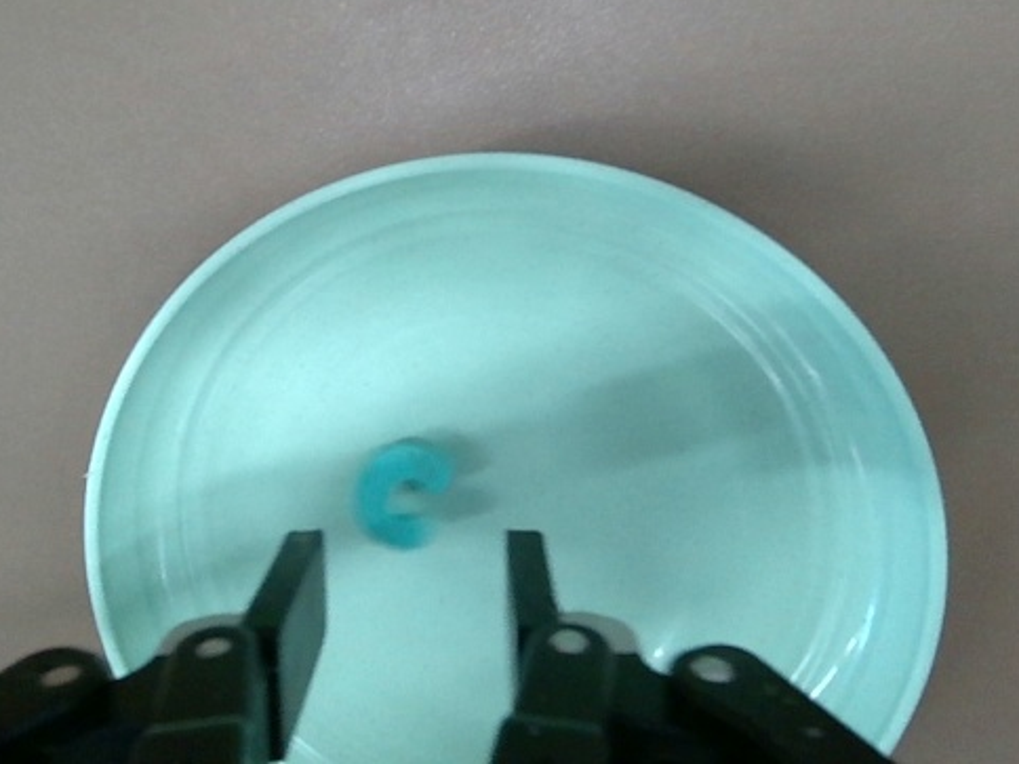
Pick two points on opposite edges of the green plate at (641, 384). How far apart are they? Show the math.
Actual span ≈ 18.3 cm
Opposite edges: (93, 458), (929, 458)
Apparent span = 929 − 93 = 836 px
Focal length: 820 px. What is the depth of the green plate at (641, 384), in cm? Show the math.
Depth = focal length × actual span / apparent span = 820 × 18.3 / 836 = 17.9 cm
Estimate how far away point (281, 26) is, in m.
0.19
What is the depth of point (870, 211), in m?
0.19
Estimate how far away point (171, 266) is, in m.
0.20
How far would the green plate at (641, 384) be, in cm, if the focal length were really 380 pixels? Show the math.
Depth = focal length × actual span / apparent span = 380 × 18.3 / 836 = 8.3 cm
